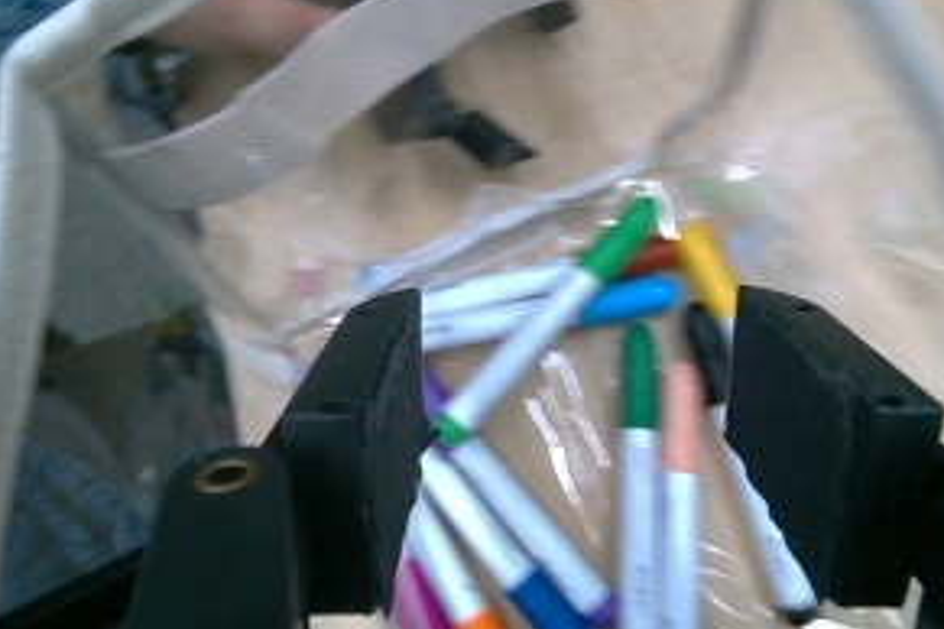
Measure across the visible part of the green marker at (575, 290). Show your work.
Actual size ≈ 13.5 cm
Endpoints: (441, 438), (653, 206)
Apparent size = √((653 − 441)² + (438 − 206)²) = 314 px
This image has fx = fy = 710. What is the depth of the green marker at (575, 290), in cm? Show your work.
Depth = focal length × actual size / apparent size = 710 × 13.5 / 314 = 30.5 cm
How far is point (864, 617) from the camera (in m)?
0.28
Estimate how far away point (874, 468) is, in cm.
7.1
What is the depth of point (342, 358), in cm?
8.4
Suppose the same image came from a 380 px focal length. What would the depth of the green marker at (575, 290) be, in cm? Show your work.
Depth = focal length × actual size / apparent size = 380 × 13.5 / 314 = 16.3 cm
